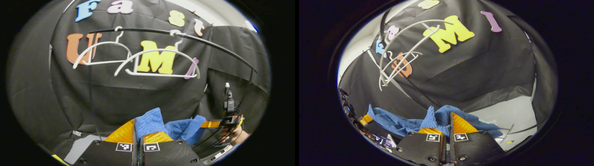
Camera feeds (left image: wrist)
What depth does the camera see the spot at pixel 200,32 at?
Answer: 70.3 centimetres
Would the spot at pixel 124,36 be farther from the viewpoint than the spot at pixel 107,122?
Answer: no
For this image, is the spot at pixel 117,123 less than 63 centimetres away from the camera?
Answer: no
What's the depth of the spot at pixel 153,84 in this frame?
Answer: 77.3 centimetres
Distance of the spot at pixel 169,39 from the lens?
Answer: 67.9 centimetres
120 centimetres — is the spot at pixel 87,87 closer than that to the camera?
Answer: yes
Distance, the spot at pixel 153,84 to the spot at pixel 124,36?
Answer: 51.3 centimetres
